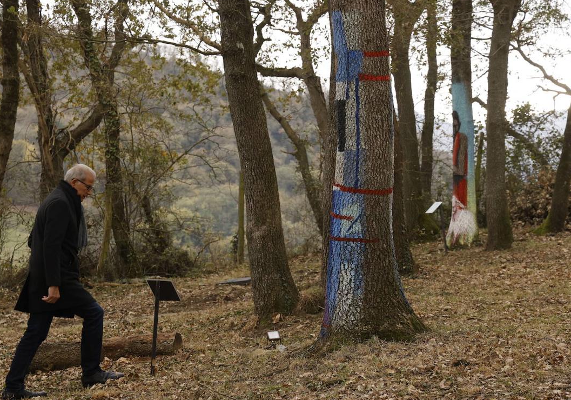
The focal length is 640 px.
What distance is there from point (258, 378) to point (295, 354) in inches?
23.9

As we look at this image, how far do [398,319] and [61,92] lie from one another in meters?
13.2

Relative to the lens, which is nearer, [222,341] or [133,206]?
[222,341]

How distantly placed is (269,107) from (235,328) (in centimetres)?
1192

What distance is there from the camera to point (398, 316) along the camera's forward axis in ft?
21.4

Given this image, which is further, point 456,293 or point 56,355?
point 456,293

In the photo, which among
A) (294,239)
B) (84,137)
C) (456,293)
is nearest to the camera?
(456,293)

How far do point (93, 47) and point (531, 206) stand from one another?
13442mm

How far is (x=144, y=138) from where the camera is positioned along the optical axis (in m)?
17.9

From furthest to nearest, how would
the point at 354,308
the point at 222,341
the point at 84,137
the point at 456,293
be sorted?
the point at 84,137, the point at 456,293, the point at 222,341, the point at 354,308

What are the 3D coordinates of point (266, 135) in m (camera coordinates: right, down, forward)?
(-0.26, -0.90, 8.92)

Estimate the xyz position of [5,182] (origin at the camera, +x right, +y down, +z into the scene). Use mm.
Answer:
(-7930, -497, 18009)

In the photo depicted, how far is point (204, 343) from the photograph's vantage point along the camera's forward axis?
8.30 meters

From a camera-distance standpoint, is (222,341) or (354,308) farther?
(222,341)

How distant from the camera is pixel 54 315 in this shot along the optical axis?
20.3 ft

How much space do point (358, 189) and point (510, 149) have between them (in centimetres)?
1749

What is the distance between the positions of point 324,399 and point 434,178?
20.2 metres

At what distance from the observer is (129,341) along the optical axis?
763 cm

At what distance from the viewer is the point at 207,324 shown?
9.66 m

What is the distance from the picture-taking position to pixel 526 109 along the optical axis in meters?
22.5

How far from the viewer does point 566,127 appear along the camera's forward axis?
16329mm

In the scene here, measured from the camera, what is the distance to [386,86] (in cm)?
645

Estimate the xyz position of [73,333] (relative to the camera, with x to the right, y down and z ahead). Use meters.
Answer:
(-3.24, 2.05, 9.69)
